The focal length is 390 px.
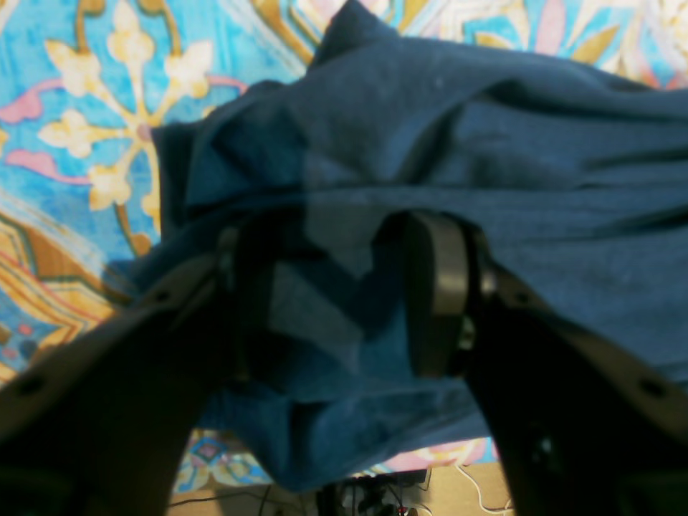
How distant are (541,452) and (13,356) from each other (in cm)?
16.8

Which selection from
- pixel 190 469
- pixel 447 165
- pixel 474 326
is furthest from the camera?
pixel 190 469

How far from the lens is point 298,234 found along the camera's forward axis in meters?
0.113

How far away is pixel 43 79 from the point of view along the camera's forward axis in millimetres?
112

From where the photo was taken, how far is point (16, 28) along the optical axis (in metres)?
0.107

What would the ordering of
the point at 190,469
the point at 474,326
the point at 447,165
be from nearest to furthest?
the point at 474,326, the point at 447,165, the point at 190,469

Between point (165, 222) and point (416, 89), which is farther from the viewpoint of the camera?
point (165, 222)

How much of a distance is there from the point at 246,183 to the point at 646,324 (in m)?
0.137

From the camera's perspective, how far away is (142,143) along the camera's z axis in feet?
0.390

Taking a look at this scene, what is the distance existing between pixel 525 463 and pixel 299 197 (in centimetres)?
8.3

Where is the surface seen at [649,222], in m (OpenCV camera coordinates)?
(0.096, -0.011, 0.119)

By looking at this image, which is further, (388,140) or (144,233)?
(144,233)

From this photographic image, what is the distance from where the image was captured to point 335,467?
13.5 centimetres

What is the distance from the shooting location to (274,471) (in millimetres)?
134

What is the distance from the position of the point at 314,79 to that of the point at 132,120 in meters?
0.059

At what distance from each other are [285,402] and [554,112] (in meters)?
0.120

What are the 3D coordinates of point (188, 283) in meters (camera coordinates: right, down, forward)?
(-0.034, 0.006, 0.085)

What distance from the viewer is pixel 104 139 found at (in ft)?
0.387

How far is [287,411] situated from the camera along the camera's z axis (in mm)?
133

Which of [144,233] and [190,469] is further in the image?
[190,469]

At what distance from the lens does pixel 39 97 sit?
4.45 inches

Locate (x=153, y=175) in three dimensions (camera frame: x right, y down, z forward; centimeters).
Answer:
(-5.9, -2.5, 12.2)

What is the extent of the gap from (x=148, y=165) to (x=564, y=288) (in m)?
0.136
